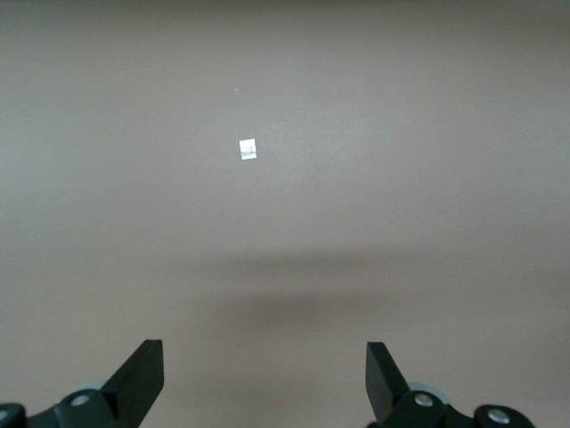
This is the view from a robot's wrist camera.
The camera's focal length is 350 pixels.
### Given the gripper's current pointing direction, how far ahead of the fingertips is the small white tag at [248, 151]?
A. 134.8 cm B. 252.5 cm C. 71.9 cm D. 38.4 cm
D

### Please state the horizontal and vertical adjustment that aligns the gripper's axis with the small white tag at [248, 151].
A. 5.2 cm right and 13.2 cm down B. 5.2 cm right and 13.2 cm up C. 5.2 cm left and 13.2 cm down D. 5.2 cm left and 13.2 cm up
D

